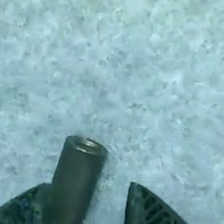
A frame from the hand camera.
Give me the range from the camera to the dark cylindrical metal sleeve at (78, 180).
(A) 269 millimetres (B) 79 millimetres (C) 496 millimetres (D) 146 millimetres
(D) 146 millimetres
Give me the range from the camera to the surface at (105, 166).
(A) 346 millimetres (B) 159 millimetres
(B) 159 millimetres
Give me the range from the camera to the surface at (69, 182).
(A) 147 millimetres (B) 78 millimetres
(A) 147 millimetres
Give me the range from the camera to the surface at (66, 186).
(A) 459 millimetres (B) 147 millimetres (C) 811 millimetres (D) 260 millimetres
(B) 147 millimetres
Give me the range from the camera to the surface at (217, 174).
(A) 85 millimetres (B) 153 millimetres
(B) 153 millimetres
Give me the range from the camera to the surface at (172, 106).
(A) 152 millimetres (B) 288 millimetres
(A) 152 millimetres
